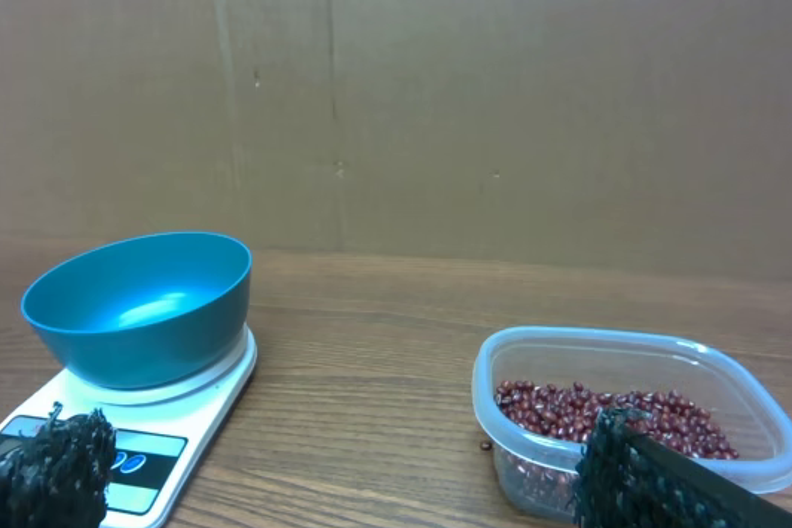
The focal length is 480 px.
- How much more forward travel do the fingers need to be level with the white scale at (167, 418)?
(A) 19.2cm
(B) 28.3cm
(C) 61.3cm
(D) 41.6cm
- A
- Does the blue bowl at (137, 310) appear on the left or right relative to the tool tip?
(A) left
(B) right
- A
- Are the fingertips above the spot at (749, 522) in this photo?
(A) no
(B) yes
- B
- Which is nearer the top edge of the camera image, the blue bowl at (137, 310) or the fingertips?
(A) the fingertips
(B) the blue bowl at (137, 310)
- B
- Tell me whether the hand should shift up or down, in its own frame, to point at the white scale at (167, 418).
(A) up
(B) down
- B
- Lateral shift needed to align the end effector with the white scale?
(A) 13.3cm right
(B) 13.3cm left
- B
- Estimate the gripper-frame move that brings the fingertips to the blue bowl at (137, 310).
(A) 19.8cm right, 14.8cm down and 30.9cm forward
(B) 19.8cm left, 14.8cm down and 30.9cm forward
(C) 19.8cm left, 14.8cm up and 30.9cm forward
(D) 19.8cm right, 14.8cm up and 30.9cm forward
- B
